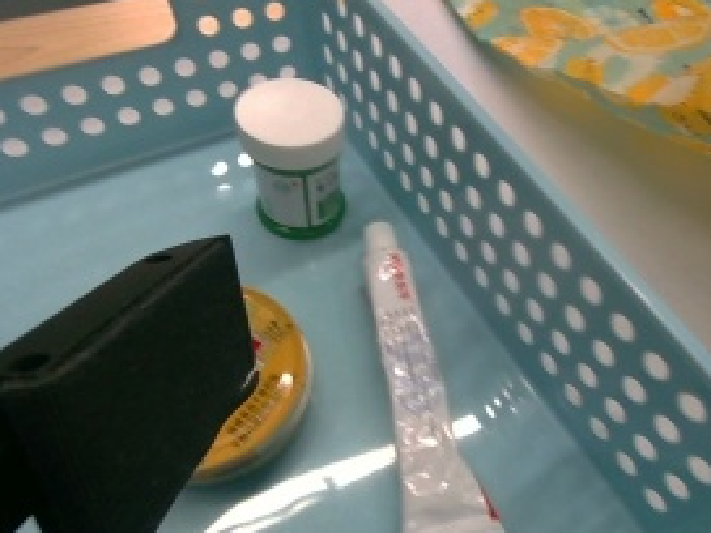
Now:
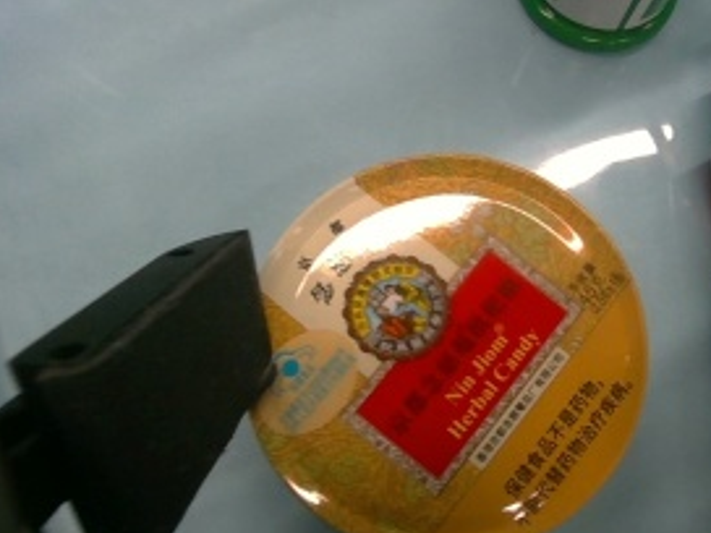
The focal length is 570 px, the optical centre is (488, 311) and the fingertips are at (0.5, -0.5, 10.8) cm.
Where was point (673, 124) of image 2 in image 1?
[345, 268]
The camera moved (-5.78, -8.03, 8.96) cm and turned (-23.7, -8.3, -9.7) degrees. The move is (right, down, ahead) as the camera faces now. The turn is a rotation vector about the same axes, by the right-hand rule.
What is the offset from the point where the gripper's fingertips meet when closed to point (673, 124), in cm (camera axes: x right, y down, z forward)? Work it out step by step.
Match in image 1: (345, 268)
Lens distortion: small
Corrected for the turn = (345, 268) rotated by (23.7, 8.3, 9.7) degrees = (450, -7)
Parallax in x = 450 - 673 = -223 px
Pixels from centre = 450 - 488 = -38 px
Depth = (focal length * move right - pixels from centre * move ahead) / parallax = (570 * (-5.78) - (-38) * 8.96) / (-223) = (-3294.6 - (-340.48)) / (-223) = -2954.12 / (-223) = 13.2 cm
Right of the camera = (x - centre x) * depth / focal length = (673 - 488) * 13.2 / 570 = 4.3 cm
Down from the camera = (y - centre y) * depth / focal length = (124 - 311) * 13.2 / 570 = -4.3 cm
Offset = (right, down, depth) - fingertips = (4.3, -4.3, 13.2) - (0.5, -0.5, 10.8) = (3.8, -3.8, 2.4) cm
Between the fingers? no
